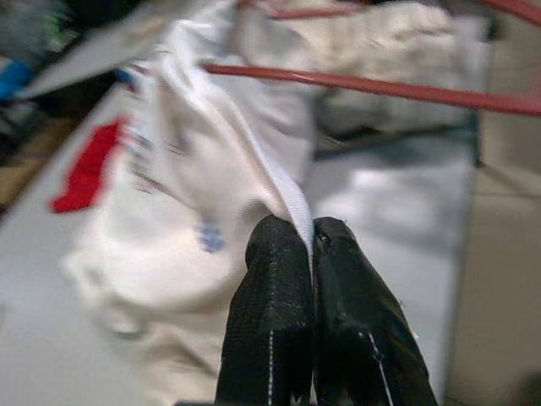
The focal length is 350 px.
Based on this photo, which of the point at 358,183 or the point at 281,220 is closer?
the point at 281,220

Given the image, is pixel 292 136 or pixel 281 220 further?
pixel 292 136

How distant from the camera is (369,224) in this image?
25.0 cm

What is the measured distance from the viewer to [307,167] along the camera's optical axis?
0.307 meters

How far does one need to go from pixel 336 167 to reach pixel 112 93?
0.573m

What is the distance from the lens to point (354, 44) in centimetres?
27.9

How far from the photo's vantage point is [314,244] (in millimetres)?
73

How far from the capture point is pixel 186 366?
0.737 ft

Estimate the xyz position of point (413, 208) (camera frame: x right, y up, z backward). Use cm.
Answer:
(10.0, -0.4, -24.3)

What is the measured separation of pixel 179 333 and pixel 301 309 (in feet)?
0.582

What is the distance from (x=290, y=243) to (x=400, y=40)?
0.820 feet

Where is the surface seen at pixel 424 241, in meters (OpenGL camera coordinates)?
(0.101, -0.025, -0.227)

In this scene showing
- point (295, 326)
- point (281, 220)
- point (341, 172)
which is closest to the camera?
point (295, 326)

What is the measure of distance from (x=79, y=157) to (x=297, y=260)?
0.571 meters

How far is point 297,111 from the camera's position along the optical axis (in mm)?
263

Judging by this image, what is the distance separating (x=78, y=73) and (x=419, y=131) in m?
0.892

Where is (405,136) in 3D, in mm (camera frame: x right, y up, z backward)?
(109, 55, -280)

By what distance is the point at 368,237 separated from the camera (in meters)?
0.245

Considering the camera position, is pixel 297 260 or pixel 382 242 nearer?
pixel 297 260

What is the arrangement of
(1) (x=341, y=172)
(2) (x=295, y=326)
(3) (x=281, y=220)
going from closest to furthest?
(2) (x=295, y=326) → (3) (x=281, y=220) → (1) (x=341, y=172)

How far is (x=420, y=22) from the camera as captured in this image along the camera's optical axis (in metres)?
0.255

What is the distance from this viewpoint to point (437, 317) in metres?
0.198

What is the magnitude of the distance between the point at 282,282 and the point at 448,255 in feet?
0.610
